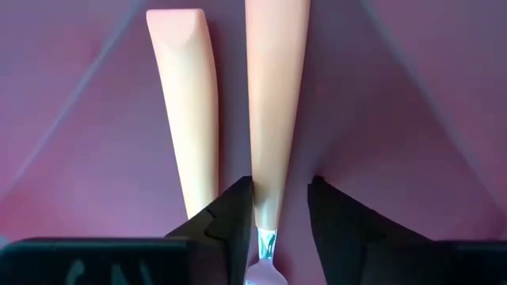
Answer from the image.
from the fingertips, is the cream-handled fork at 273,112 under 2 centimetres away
No
